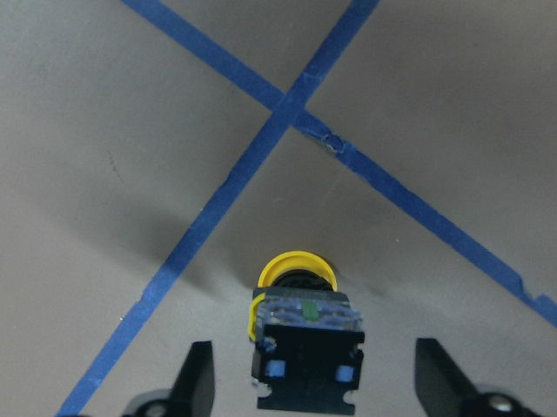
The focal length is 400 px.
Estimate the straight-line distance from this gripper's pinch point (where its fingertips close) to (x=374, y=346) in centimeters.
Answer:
6.3

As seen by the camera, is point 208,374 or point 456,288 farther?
point 456,288

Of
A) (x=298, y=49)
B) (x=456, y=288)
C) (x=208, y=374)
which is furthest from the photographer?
(x=456, y=288)

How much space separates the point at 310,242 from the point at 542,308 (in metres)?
0.126

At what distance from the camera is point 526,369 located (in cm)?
21.3

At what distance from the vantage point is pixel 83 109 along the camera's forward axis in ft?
0.613

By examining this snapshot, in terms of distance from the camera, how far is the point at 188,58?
18.4cm

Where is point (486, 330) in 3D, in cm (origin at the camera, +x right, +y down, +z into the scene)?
(10.7, 6.3, 20.9)

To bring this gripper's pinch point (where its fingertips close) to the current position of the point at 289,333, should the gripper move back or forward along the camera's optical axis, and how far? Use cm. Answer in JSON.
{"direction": "back", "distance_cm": 3.0}

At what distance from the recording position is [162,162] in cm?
19.2

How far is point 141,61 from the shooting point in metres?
0.184

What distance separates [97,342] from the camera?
0.206m

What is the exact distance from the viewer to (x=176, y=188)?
0.194 m

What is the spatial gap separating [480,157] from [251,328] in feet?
0.443

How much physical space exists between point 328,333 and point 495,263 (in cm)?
11.9

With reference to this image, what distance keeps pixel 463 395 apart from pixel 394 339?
100mm

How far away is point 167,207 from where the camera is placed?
195 mm

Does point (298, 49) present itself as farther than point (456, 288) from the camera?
No

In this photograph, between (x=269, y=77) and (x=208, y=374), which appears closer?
(x=208, y=374)

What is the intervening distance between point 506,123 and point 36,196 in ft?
0.745

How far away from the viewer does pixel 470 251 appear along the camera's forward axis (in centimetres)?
20.2

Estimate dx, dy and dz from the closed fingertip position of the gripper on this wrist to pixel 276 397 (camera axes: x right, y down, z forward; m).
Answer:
(-0.014, 0.004, -0.027)

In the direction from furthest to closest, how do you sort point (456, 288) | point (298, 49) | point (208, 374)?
1. point (456, 288)
2. point (298, 49)
3. point (208, 374)

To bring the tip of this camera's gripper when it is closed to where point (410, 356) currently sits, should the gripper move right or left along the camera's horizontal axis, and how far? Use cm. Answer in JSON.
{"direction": "right", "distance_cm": 5.5}

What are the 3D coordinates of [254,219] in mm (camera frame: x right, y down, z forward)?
(-13, 5, 197)

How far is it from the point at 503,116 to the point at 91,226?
0.204 meters

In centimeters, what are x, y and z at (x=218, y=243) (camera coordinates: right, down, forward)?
(-3.1, 1.7, 19.9)
